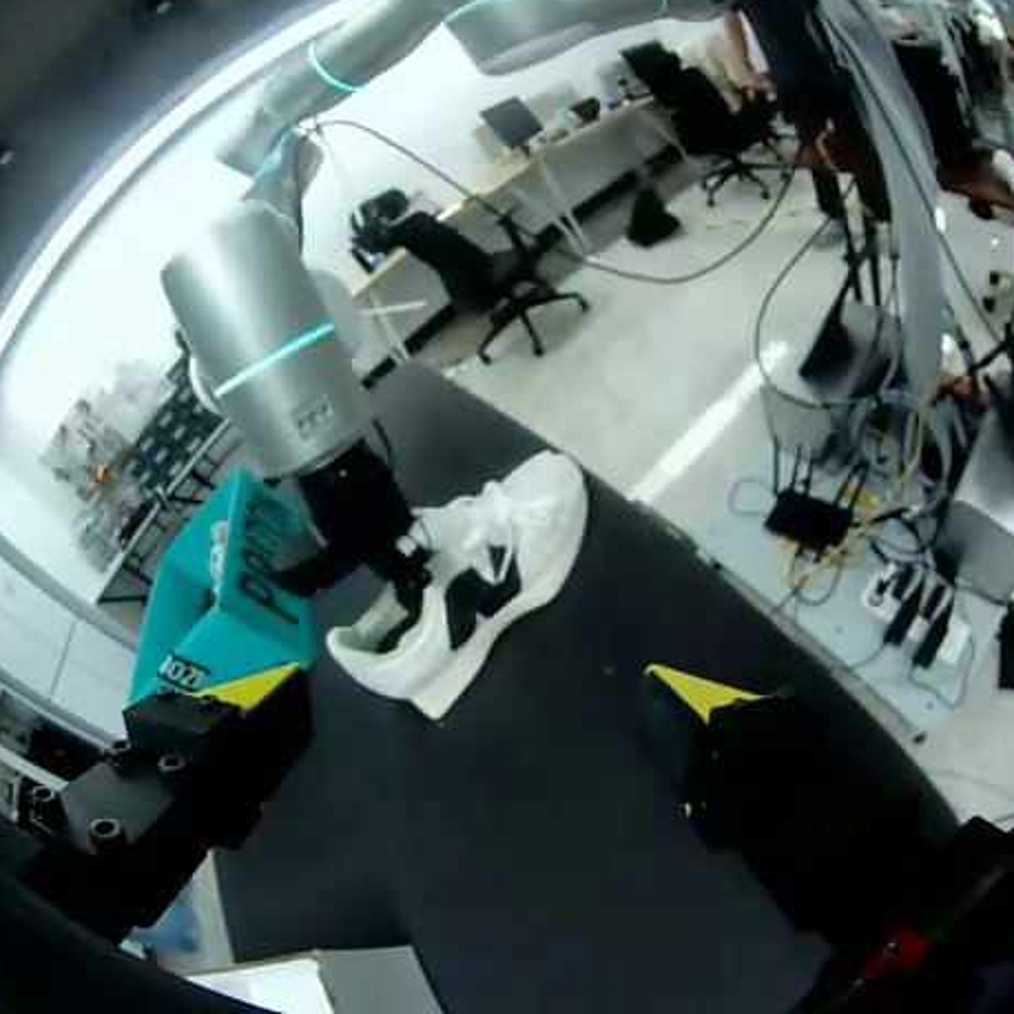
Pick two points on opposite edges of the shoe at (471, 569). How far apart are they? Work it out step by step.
Actual span: about 27.4 cm
Endpoints: (364, 684), (572, 463)
Span in pixels = sqrt((572 - 364)^2 + (684 - 463)^2) = 303 px
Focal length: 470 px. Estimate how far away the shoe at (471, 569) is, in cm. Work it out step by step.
Distance = focal length * actual span / span in pixels = 470 * 27.4 / 303 = 42.5 cm
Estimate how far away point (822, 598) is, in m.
0.772
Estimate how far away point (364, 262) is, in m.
2.584
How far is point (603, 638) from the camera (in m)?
0.364
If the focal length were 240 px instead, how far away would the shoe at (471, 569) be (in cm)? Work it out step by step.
Distance = focal length * actual span / span in pixels = 240 * 27.4 / 303 = 21.7 cm
